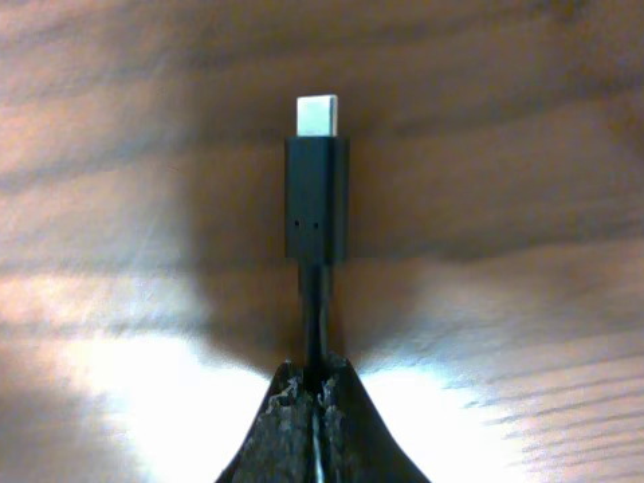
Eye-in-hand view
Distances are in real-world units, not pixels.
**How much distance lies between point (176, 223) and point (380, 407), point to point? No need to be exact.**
Roughly 6 cm

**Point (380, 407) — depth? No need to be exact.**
Roughly 10 cm

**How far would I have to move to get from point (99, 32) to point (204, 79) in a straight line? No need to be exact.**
Roughly 2 cm

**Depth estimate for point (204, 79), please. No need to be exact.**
Roughly 8 cm

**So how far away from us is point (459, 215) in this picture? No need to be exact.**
Roughly 8 cm

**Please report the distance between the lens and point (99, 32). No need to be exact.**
Roughly 7 cm

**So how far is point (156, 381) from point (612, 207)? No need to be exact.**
Roughly 10 cm

